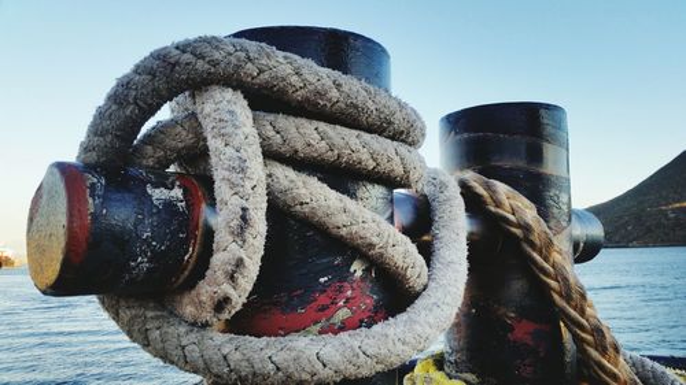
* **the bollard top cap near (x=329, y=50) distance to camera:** 94.3 centimeters
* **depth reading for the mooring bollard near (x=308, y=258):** 87.7 centimeters
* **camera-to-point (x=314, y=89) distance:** 86.1 centimeters
